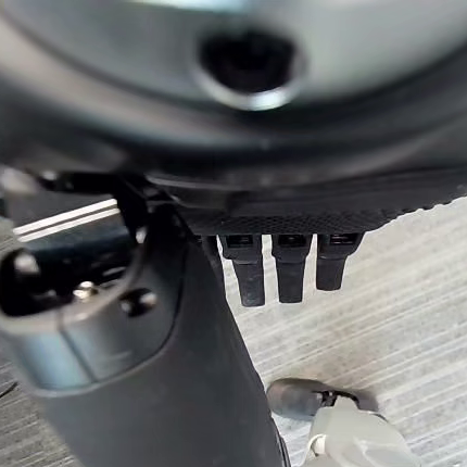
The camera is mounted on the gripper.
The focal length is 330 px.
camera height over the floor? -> ~65.3cm
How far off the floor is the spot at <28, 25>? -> ~62.3cm
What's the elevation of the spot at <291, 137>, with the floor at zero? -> ~60.5cm
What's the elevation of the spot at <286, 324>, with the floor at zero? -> ~0.0cm
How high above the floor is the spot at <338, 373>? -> ~0.0cm
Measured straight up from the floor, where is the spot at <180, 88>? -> ~61.4cm
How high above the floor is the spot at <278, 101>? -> ~61.0cm
